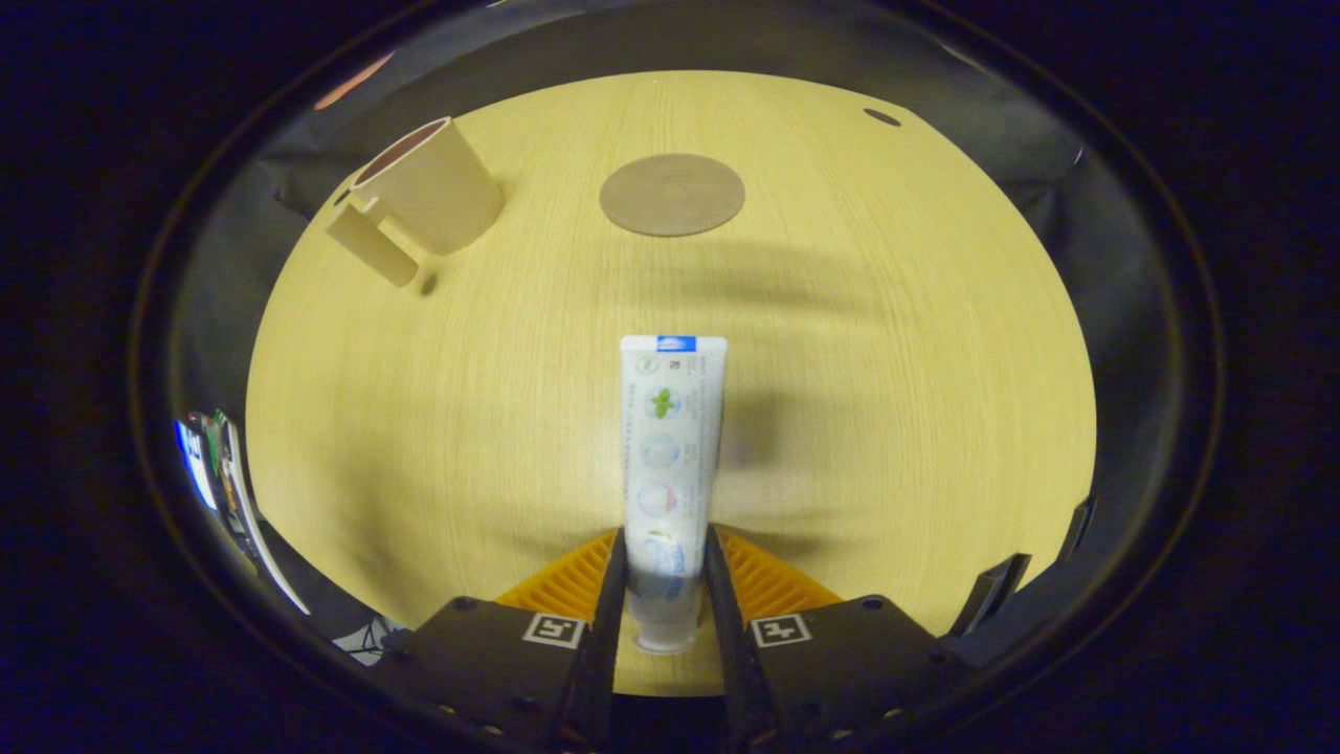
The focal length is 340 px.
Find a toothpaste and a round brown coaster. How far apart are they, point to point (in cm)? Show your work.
Toothpaste: pixel (667, 461), depth ≈ 10.8 cm
Round brown coaster: pixel (671, 195), depth ≈ 18.1 cm
Offset in the image plane ≈ 16.5 cm
Depth offset = 18.1 - 10.8 = 7.3 cm
Total distance = √(offset in the image plane² + depth offset²) = √(16.5² + 7.3²) = 18.0 cm
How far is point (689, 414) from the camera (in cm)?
10.6
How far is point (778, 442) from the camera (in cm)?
14.4
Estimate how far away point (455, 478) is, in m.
0.15
